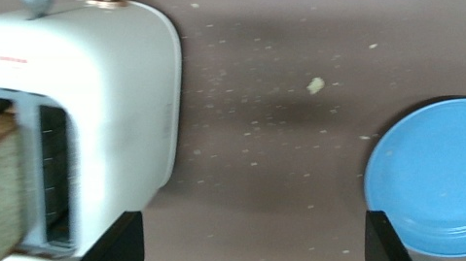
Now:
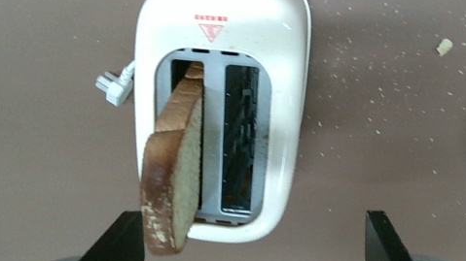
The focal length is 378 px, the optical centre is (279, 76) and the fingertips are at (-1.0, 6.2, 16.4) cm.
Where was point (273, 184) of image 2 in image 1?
[88, 221]
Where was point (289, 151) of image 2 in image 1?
[103, 190]
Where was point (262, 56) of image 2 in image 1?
[65, 99]
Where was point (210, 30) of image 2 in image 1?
[14, 71]
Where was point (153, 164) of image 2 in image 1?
out of view
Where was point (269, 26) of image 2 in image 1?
[71, 70]
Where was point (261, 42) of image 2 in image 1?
[62, 85]
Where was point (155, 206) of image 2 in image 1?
out of view
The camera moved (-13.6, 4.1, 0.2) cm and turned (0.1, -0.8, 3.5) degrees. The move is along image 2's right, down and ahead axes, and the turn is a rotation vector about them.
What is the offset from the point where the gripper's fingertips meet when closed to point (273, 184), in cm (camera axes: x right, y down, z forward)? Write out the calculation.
In image 1: (88, 221)
Lens distortion: small
With the camera's turn undone = (88, 221) rotated by (-0.1, 0.8, -3.5) degrees = (104, 232)
Disparity in x = 104 - 273 = -169 px
Pixels from centre = 104 - 279 = -175 px
Depth = (focal length * move right - pixels from centre * move ahead) / disparity = (378 * (-13.6) - (-175) * 0.2) / (-169) = (-5140.8 - (-35)) / (-169) = -5105.8 / (-169) = 30.2 cm
Right of the camera = (x - centre x) * depth / focal length = (273 - 279) * 30.2 / 378 = -0.5 cm
Down from the camera = (y - centre y) * depth / focal length = (184 - 76) * 30.2 / 378 = 8.6 cm
Offset = (right, down, depth) - fingertips = (-0.5, 8.6, 30.2) - (-1.0, 6.2, 16.4) = (0.5, 2.4, 13.8) cm
If I closed now, would that point be between the fingertips? no
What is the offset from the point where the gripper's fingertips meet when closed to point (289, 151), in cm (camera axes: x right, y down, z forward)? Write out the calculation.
In image 1: (103, 190)
Lens distortion: small
With the camera's turn undone = (103, 190) rotated by (-0.1, 0.8, -3.5) degrees = (117, 200)
Disparity in x = 117 - 289 = -172 px
Pixels from centre = 117 - 279 = -162 px
Depth = (focal length * move right - pixels from centre * move ahead) / disparity = (378 * (-13.6) - (-162) * 0.2) / (-172) = (-5140.8 - (-32.4)) / (-172) = -5108.4 / (-172) = 29.7 cm
Right of the camera = (x - centre x) * depth / focal length = (289 - 279) * 29.7 / 378 = 0.8 cm
Down from the camera = (y - centre y) * depth / focal length = (151 - 76) * 29.7 / 378 = 5.9 cm
Offset = (right, down, depth) - fingertips = (0.8, 5.9, 29.7) - (-1.0, 6.2, 16.4) = (1.8, -0.3, 13.3) cm
If I closed now, would that point be between the fingertips? no
